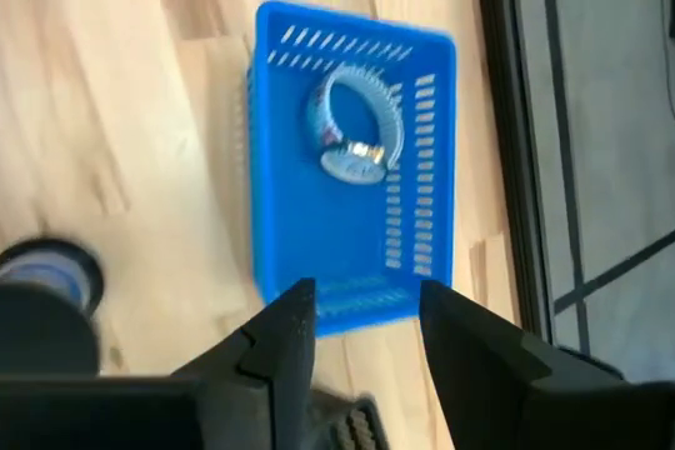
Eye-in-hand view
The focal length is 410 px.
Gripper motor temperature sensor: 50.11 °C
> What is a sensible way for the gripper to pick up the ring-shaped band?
Close the jaws gently on one side of the band and lift it straight up so it clears the walls around it.
> Please say if the blue basket at (318, 238) is on the left or right of the tool.
Left
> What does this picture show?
It shows a robot gripper's view of a blue plastic basket holding a watch-like band on a wooden surface.
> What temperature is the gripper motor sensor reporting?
50.11 °C
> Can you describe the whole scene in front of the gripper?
A blue plastic basket with slotted sides sits on a light wooden surface, and a light blue looped band resembling a watch or bracelet lies inside it. Two black gripper fingers reach in from the bottom, a dark round object is at the left, and a grey area with dark lines is visible on the right.
> What's the camera depth reading for the blue basket at (318, 238)?
Approximately 25.3 centimeters
